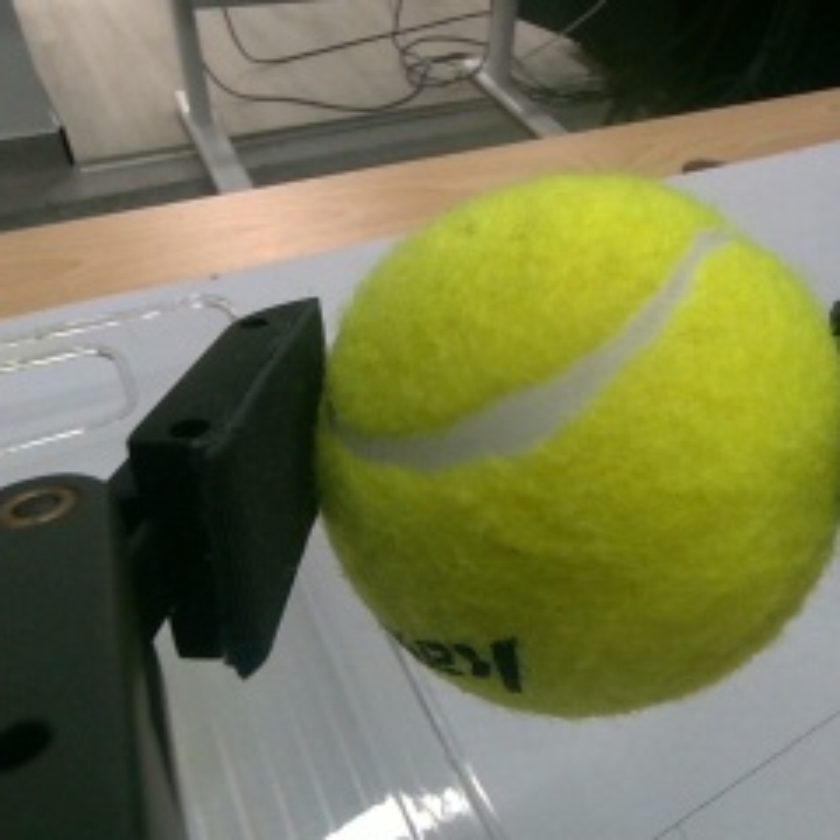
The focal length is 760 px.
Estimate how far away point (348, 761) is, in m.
0.217
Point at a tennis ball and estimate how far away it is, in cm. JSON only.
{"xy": [582, 418], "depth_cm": 6.4}
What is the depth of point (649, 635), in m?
0.070
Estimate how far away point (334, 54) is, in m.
2.146
